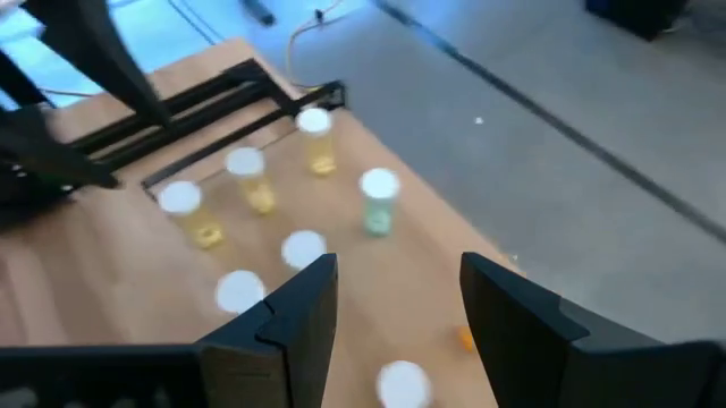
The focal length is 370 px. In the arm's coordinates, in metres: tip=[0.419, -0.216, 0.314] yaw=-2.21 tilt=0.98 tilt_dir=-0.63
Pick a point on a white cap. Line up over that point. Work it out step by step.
White cap: pixel (404, 385)
Where the gripper would land: (390, 377)
Gap right in the picture ≈ 0.005 m
Gap up in the picture ≈ -0.015 m
Picture right, in the arm's axes = (cos(yaw), sin(yaw)) = (cos(-2.21), sin(-2.21)) = (-0.597, -0.803)
Picture up, in the arm's axes = (-sin(yaw), cos(yaw)) = (0.803, -0.597)
Move = gap right · picture right + gap up · picture up = 0.005 · (-0.597, -0.803) + (-0.015) · (0.803, -0.597) = (-0.015, 0.005) m
New position = tip + move = (0.419, -0.216) + (-0.015, 0.005) = (0.404, -0.211) m
Distance to move = √((-0.015)² + 0.005²) = 0.016 m
Lined up already (within 0.02 m)? 0.016 < 0.02, so yes
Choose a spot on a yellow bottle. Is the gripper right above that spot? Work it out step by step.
Yellow bottle: pixel (245, 159)
Where the gripper would land: (390, 377)
Gap right in the picture ≈ -0.106 m
Gap up in the picture ≈ 0.137 m
Picture right, in the arm's axes = (cos(yaw), sin(yaw)) = (cos(-2.21), sin(-2.21)) = (-0.597, -0.803)
Picture up, in the arm's axes = (-sin(yaw), cos(yaw)) = (0.803, -0.597)
Move = gap right · picture right + gap up · picture up = -0.106 · (-0.597, -0.803) + 0.137 · (0.803, -0.597) = (0.173, 0.003) m
New position = tip + move = (0.419, -0.216) + (0.173, 0.003) = (0.592, -0.213) m
Distance to move = √(0.173² + 0.003²) = 0.173 m
Lined up (within 0.02 m)? 0.173 ≥ 0.02, so no
